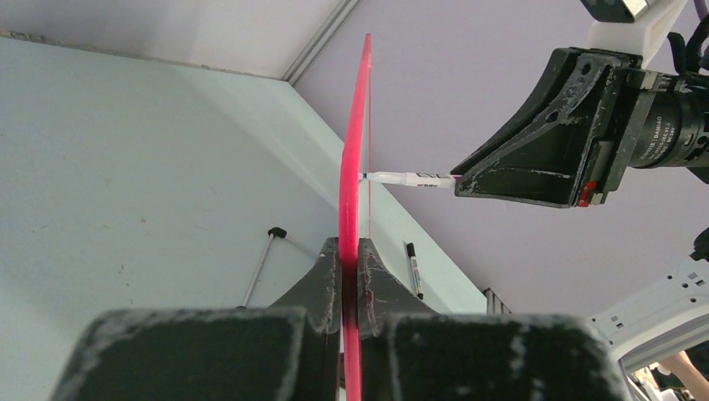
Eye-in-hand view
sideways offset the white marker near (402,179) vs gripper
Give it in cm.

right by 3.6

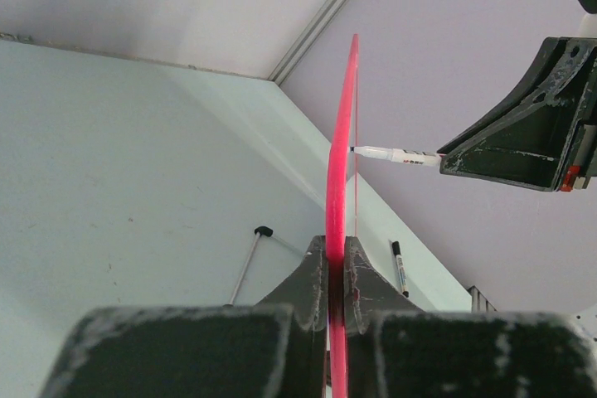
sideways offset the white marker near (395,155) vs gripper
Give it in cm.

right by 4.2

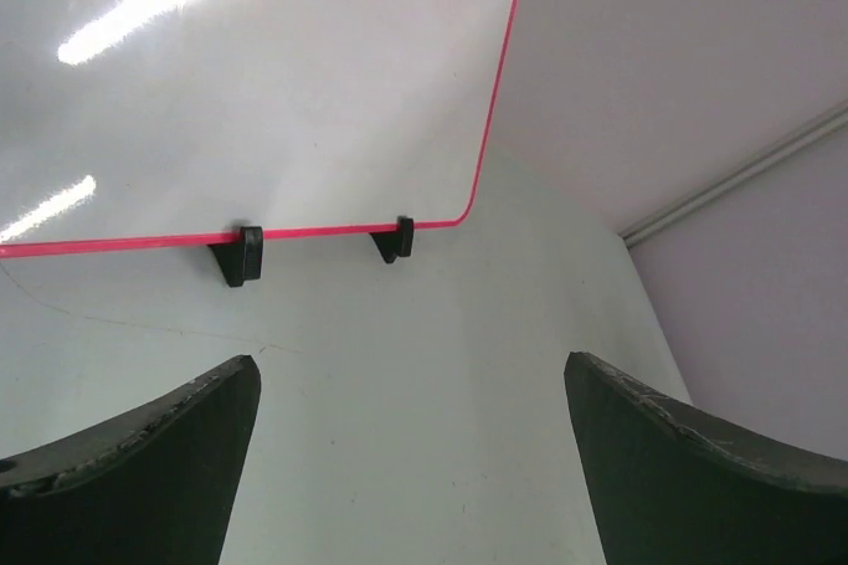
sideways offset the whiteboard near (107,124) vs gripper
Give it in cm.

left by 13.4

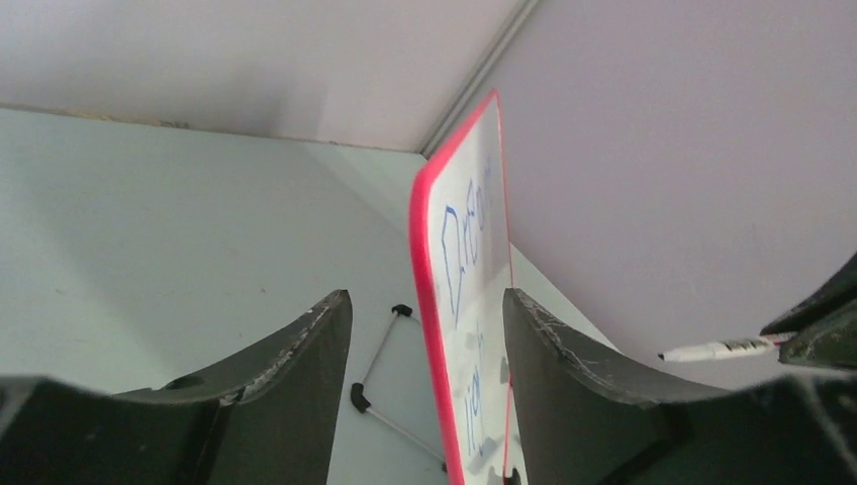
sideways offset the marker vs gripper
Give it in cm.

right by 19.3

